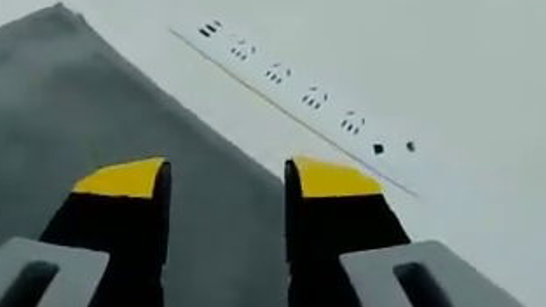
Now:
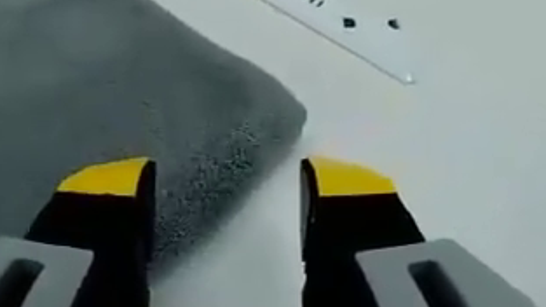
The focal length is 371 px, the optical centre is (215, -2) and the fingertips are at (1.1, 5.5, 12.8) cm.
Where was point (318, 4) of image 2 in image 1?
[354, 132]
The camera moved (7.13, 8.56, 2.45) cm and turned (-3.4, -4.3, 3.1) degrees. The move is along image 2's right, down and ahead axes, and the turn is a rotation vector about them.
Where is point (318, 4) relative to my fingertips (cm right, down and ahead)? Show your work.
In image 1: (354, 132)
Lens distortion: too large to triangulate
Depth ≈ 26.0 cm
Right of the camera ≈ 7.4 cm
Down from the camera ≈ 0.4 cm
Offset = (right, down, depth) − fingertips = (7.4, 0.4, 26.0) − (1.1, 5.5, 12.8) = (6.3, -5.1, 13.2) cm
Between the fingers? no
